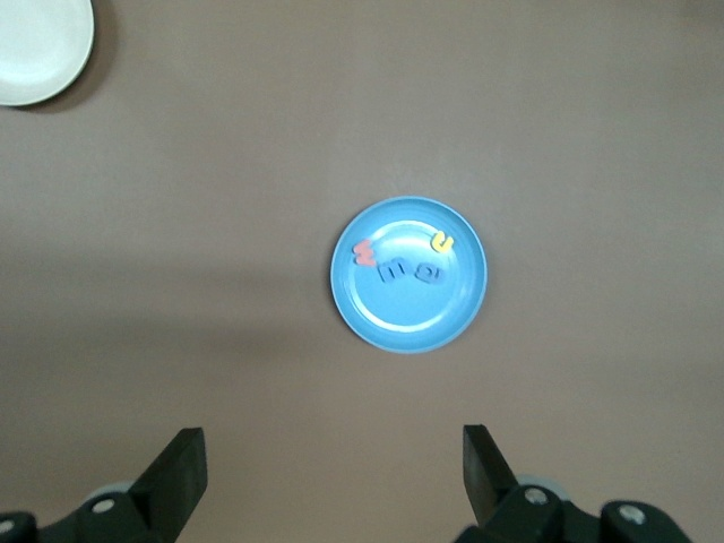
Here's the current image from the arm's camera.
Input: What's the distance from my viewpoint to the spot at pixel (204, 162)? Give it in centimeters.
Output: Maybe 54.8 cm.
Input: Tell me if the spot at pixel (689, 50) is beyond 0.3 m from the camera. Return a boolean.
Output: true
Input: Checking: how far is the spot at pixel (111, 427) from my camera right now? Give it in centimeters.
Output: 57.2 cm or so.
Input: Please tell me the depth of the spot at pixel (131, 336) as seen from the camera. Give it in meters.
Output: Close to 0.563 m.
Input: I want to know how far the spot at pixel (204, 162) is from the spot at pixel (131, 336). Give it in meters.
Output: About 0.243 m apart.
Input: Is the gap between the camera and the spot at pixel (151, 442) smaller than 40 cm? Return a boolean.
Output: false
